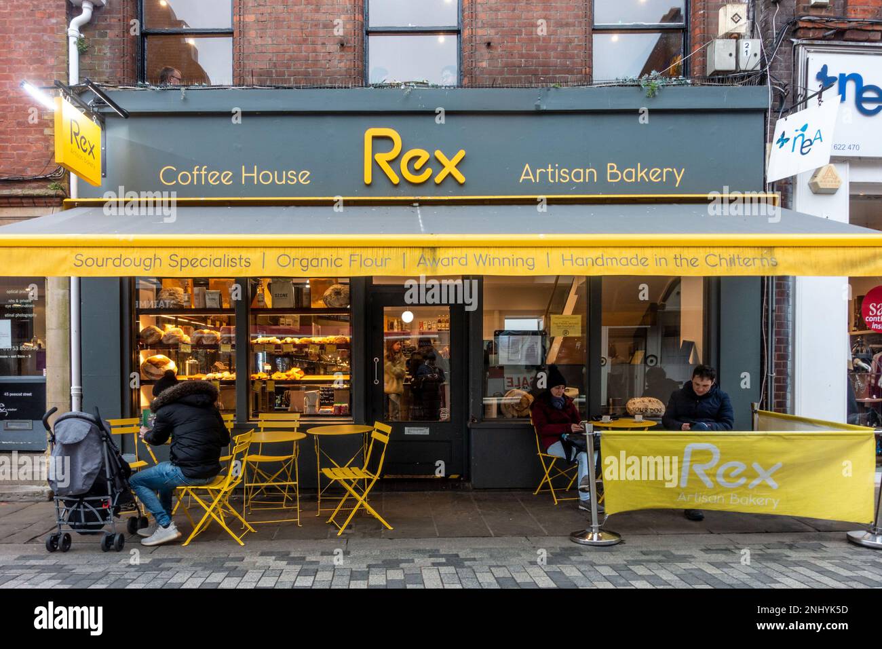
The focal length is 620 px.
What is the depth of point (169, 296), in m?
7.859
